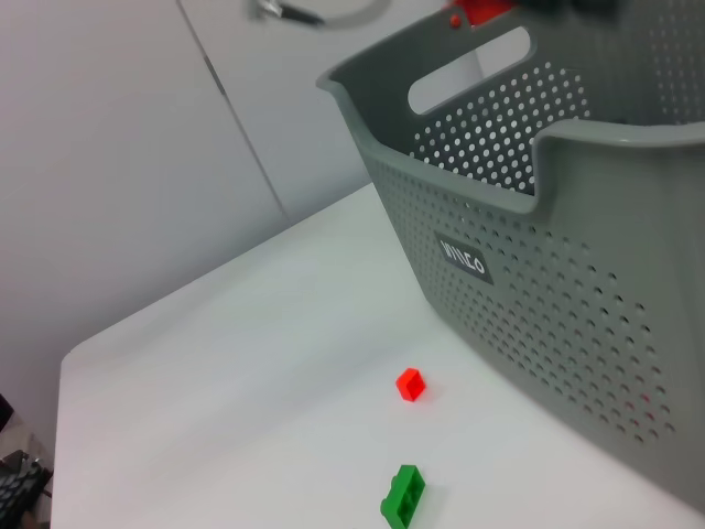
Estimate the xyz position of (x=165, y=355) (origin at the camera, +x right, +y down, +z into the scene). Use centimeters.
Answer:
(-17.9, 8.2, 61.9)

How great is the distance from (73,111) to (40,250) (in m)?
0.155

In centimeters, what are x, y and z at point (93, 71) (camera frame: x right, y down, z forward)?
(-26.8, -19.7, 67.8)

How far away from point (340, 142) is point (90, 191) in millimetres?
283

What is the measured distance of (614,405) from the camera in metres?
0.283

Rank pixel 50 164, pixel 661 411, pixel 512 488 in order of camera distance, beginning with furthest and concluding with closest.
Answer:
pixel 50 164
pixel 512 488
pixel 661 411

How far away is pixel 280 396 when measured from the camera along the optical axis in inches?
19.14

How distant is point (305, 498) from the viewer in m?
0.388

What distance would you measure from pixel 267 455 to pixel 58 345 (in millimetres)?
435

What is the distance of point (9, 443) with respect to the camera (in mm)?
2028

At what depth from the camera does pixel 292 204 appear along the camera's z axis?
0.797 m

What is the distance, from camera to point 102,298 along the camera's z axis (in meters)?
0.763

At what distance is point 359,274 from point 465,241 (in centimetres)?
27.3

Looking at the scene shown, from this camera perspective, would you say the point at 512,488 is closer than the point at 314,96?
Yes

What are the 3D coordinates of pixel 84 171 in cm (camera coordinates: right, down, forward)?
(-29.0, -10.1, 71.0)

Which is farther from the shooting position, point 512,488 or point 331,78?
point 331,78

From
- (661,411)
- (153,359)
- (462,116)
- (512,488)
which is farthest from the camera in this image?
(153,359)

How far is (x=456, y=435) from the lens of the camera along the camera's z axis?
382mm

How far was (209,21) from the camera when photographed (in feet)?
2.298

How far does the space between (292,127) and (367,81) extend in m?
0.317

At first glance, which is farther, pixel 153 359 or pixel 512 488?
pixel 153 359

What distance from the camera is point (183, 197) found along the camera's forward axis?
0.752 metres

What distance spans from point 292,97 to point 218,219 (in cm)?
16.4
